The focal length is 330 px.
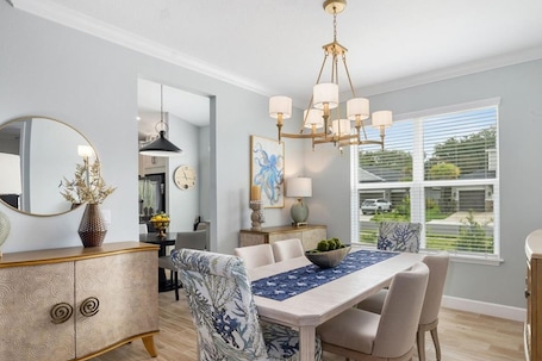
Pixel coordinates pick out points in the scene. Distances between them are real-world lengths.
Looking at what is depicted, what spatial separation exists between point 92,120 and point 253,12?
161 cm

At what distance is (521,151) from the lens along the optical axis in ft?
10.7

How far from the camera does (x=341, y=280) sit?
2027 millimetres

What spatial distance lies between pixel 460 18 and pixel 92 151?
10.6 feet

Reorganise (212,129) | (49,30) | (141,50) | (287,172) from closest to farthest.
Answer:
1. (49,30)
2. (141,50)
3. (212,129)
4. (287,172)

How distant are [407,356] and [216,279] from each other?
1.21 m

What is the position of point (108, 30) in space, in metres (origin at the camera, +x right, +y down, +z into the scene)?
(-1.37, -1.27, 3.04)

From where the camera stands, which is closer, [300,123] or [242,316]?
[242,316]

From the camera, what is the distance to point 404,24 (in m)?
2.81

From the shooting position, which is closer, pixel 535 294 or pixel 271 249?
pixel 535 294

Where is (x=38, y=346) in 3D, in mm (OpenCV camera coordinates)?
(-1447, 1046, 2110)

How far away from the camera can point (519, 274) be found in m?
3.18

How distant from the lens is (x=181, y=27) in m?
3.02

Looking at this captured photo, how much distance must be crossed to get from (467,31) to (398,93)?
4.23 feet

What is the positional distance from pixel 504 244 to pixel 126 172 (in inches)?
151

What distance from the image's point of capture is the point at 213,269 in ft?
4.80

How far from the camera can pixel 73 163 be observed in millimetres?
2820

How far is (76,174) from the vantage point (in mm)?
2827

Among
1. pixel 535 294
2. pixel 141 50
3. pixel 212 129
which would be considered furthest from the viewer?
pixel 212 129

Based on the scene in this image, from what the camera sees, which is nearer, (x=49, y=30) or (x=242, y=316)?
(x=242, y=316)

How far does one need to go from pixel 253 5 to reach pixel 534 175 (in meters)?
3.10

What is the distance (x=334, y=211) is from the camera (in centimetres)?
471

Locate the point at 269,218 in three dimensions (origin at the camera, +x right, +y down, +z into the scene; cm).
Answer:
(0, 54, 451)
